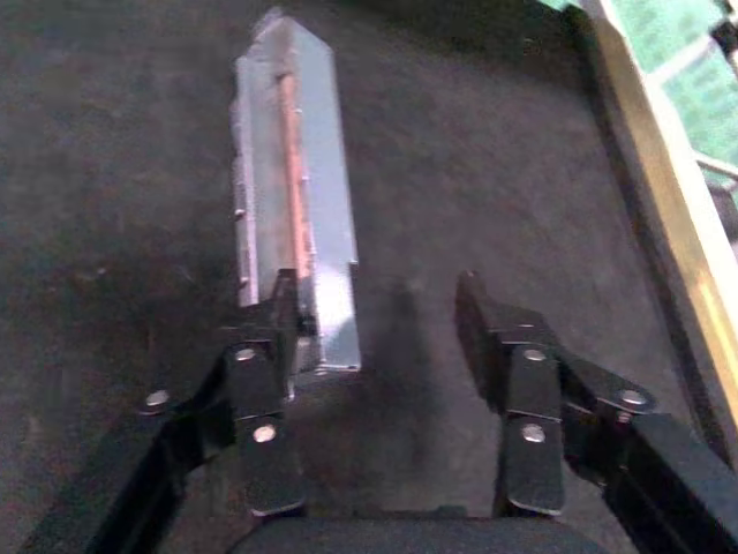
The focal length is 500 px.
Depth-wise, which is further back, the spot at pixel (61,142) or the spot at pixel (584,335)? The spot at pixel (584,335).
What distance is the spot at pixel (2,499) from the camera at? 11.9 cm.
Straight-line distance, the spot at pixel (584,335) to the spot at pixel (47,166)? 24.5 cm.
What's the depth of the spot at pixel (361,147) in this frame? 21.3 cm.
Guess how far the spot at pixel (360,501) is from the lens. 16.9 cm.
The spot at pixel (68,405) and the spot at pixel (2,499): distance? 2.6 cm.
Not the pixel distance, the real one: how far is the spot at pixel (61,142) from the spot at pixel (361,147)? 11.2 cm.
